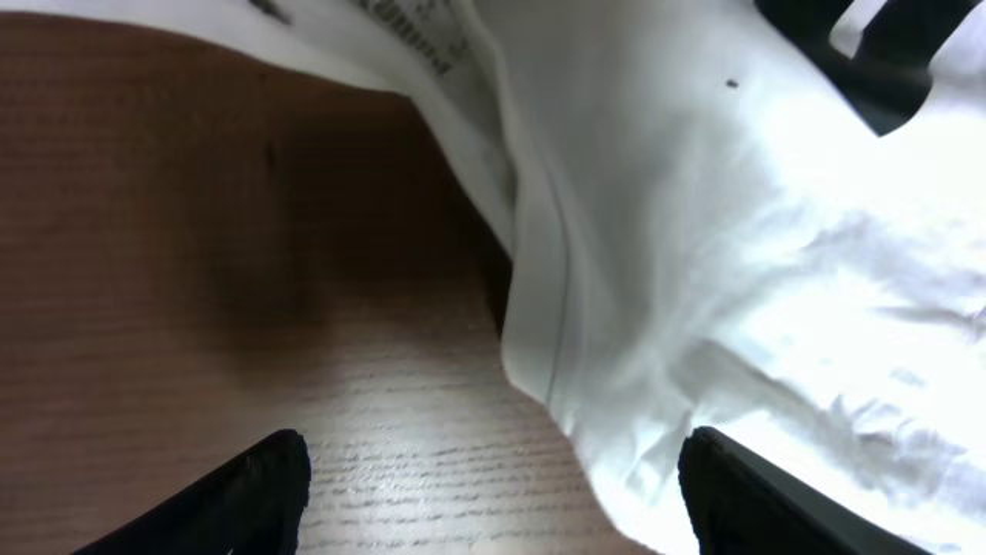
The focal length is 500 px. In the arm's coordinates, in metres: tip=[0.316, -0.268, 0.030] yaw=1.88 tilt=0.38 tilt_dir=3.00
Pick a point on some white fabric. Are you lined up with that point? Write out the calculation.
White fabric: at (744, 241)
Where the gripper would land: (467, 387)
Error right in the picture ≈ 0.071 m
Error up in the picture ≈ 0.040 m
Picture right, in the arm's axes = (cos(yaw), sin(yaw)) = (cos(1.88), sin(1.88)) = (-0.304, 0.953)
Picture up, in the arm's axes = (-sin(yaw), cos(yaw)) = (-0.953, -0.304)
Move = error right * picture right + error up * picture up = 0.071 * (-0.304, 0.953) + 0.040 * (-0.953, -0.304) = (-0.060, 0.056) m
Goal = tip + move = (0.316, -0.268) + (-0.060, 0.056) = (0.256, -0.212) m
Distance to move = sqrt((-0.060)^2 + 0.056^2) = 0.082 m
Lined up (within 0.02 m)? 0.082 >= 0.02, so no
